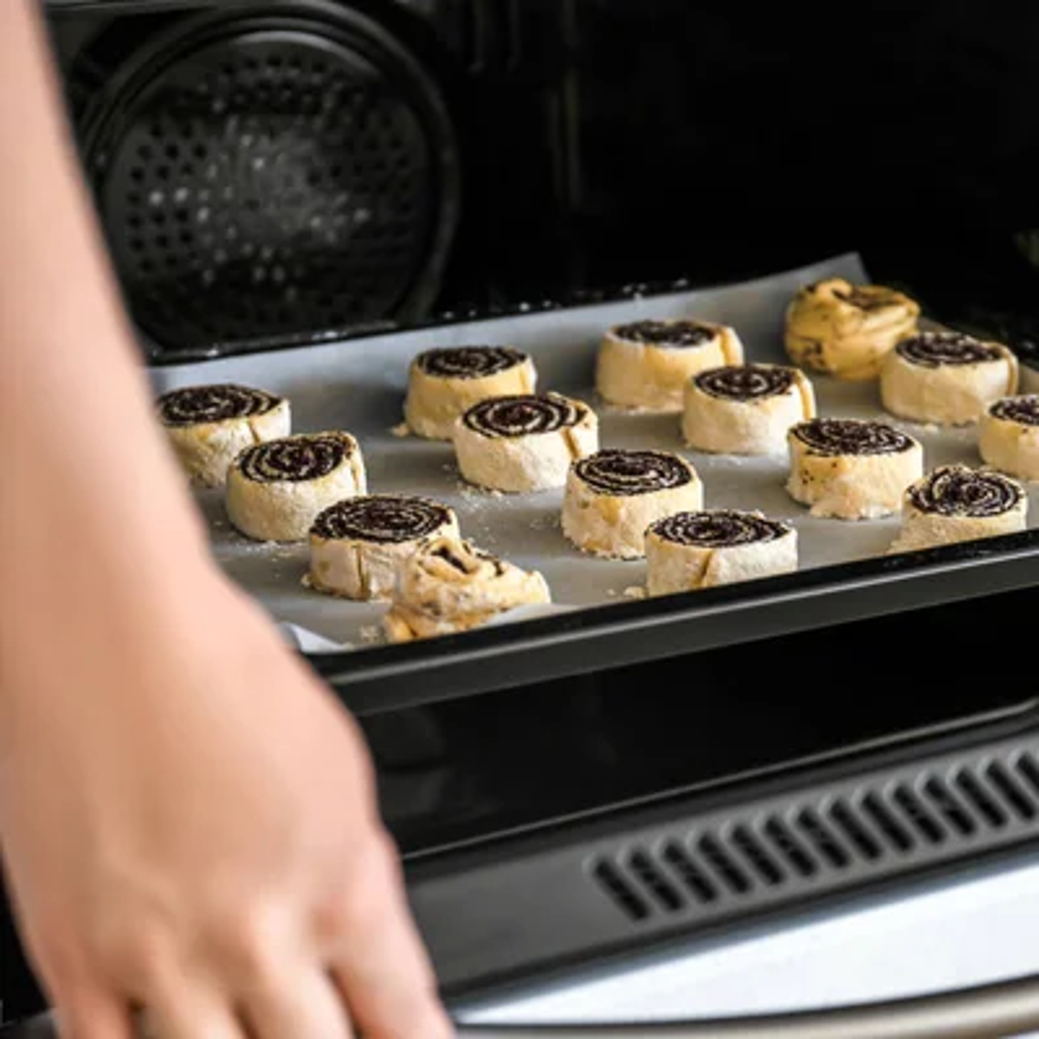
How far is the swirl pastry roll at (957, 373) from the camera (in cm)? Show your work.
Endpoints: (878, 378), (1019, 378)
Real span ≈ 5.3 cm
Apparent span = 1019 − 878 = 141 px
Focal length ≈ 3830 px
Distance = focal length × real span / apparent span = 3830 × 5.3 / 141 = 144.0 cm
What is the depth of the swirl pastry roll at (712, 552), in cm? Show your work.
Endpoints: (644, 558), (797, 533)
Real span ≈ 5.2 cm
Apparent span = √((797 − 644)² + (558 − 533)²) = 155 px
Distance = focal length × real span / apparent span = 3830 × 5.2 / 155 = 128.5 cm
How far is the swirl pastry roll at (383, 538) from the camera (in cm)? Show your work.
Endpoints: (308, 534), (461, 534)
Real span ≈ 5.2 cm
Apparent span = 461 − 308 = 153 px
Distance = focal length × real span / apparent span = 3830 × 5.2 / 153 = 130.2 cm
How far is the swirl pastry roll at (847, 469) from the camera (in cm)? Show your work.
Endpoints: (788, 469), (924, 469)
Real span ≈ 4.8 cm
Apparent span = 924 − 788 = 136 px
Distance = focal length × real span / apparent span = 3830 × 4.8 / 136 = 135.2 cm
